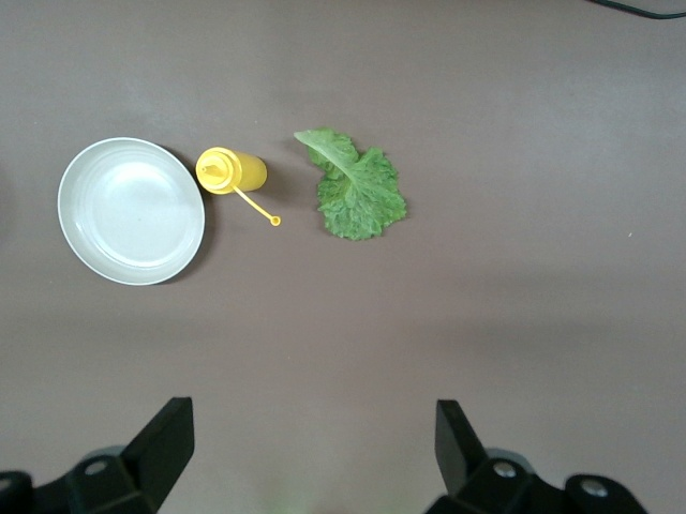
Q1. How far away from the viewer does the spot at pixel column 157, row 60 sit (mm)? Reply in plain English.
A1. The scene depth at the spot at pixel column 157, row 60 is 534 mm.

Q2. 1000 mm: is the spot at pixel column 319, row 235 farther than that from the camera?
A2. Nope

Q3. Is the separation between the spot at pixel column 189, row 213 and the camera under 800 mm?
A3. Yep

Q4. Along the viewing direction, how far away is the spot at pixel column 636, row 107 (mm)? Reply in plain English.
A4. Judging by eye, the spot at pixel column 636, row 107 is 533 mm from the camera.

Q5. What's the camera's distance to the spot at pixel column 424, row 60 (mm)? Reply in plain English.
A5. The range from the camera to the spot at pixel column 424, row 60 is 527 mm.

